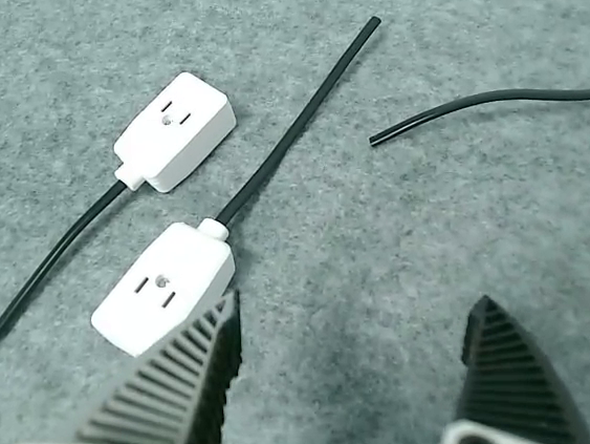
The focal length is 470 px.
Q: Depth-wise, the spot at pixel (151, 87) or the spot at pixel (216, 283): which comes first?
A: The spot at pixel (216, 283), it seems.
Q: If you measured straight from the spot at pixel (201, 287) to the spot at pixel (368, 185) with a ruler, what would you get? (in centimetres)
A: Around 8.0 cm.
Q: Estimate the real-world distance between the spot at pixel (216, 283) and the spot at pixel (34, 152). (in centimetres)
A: I'd say 12.5 cm.
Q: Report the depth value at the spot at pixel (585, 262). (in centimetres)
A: Somewhere near 17.3 cm.
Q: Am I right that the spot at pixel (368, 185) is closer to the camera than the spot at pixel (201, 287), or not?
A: No.
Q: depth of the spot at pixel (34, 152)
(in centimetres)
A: Maybe 22.6 cm.
